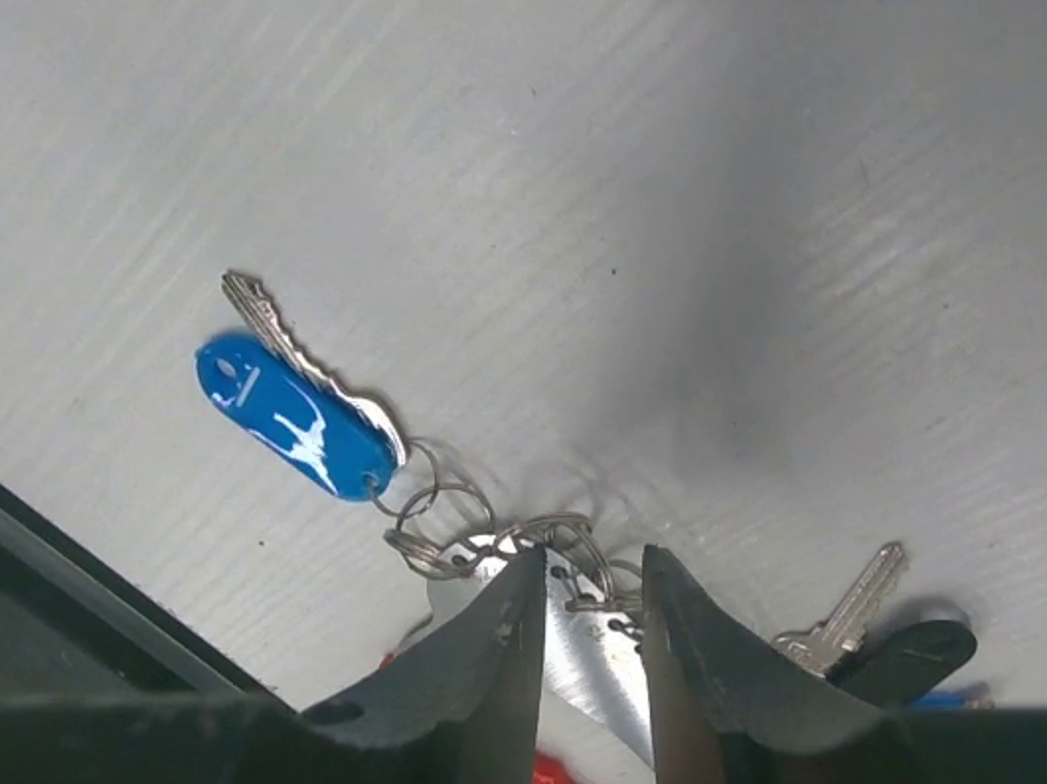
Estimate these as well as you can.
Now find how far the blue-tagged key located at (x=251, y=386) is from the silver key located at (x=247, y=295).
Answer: Somewhere around 2 cm.
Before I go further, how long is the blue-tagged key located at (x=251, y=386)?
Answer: My estimate is 5 cm.
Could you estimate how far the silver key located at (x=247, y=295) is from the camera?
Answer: Close to 16 cm.
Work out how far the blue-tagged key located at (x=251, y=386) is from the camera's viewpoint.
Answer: It's roughly 17 cm from the lens.
